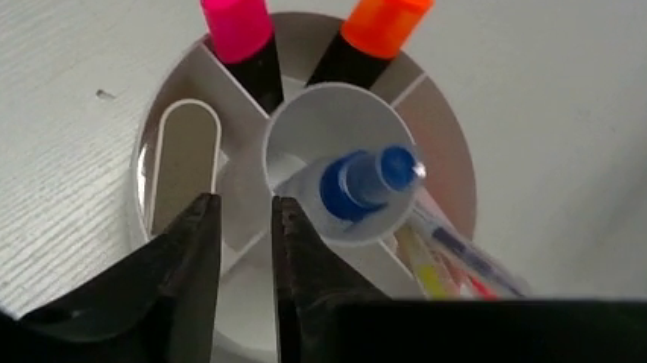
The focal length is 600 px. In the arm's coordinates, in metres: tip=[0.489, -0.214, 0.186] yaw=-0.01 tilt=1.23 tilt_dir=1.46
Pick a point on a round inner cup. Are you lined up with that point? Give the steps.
Round inner cup: at (333, 120)
Going straight down, the gripper lands at: (162, 280)
Offset right in the image ≈ 0.049 m
Offset up in the image ≈ 0.051 m
Image right, in the arm's axes = (cos(yaw), sin(yaw)) = (cos(-0.01), sin(-0.01)) = (1.000, -0.010)
Image up, in the arm's axes = (-sin(yaw), cos(yaw)) = (0.010, 1.000)
Move = offset right × image right + offset up × image up = 0.049 × (1.000, -0.010) + 0.051 × (0.010, 1.000) = (0.050, 0.051) m
Goal = tip + move = (0.489, -0.214) + (0.050, 0.051) = (0.539, -0.163) m
Distance to move = √(0.050² + 0.051²) = 0.071 m
Lined up (within 0.02 m)? 0.071 ≥ 0.02, so no
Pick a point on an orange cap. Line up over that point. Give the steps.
Orange cap: at (394, 3)
Going straight down, the gripper lands at: (162, 280)
Offset right in the image ≈ 0.069 m
Offset up in the image ≈ 0.097 m
Image right, in the arm's axes = (cos(yaw), sin(yaw)) = (cos(-0.01), sin(-0.01)) = (1.000, -0.010)
Image up, in the arm's axes = (-sin(yaw), cos(yaw)) = (0.010, 1.000)
Move = offset right × image right + offset up × image up = 0.069 × (1.000, -0.010) + 0.097 × (0.010, 1.000) = (0.070, 0.096) m
Goal = tip + move = (0.489, -0.214) + (0.070, 0.096) = (0.559, -0.118) m
Distance to move = √(0.070² + 0.096²) = 0.119 m
Lined up already (within 0.02 m)? 0.119 ≥ 0.02, so no
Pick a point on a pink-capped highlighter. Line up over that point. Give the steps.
Pink-capped highlighter: at (233, 0)
Going straight down, the gripper lands at: (162, 280)
Offset right in the image ≈ 0.004 m
Offset up in the image ≈ 0.087 m
Image right, in the arm's axes = (cos(yaw), sin(yaw)) = (cos(-0.01), sin(-0.01)) = (1.000, -0.010)
Image up, in the arm's axes = (-sin(yaw), cos(yaw)) = (0.010, 1.000)
Move = offset right × image right + offset up × image up = 0.004 × (1.000, -0.010) + 0.087 × (0.010, 1.000) = (0.005, 0.087) m
Goal = tip + move = (0.489, -0.214) + (0.005, 0.087) = (0.494, -0.127) m
Distance to move = √(0.005² + 0.087²) = 0.087 m
Lined up already (within 0.02 m)? 0.087 ≥ 0.02, so no
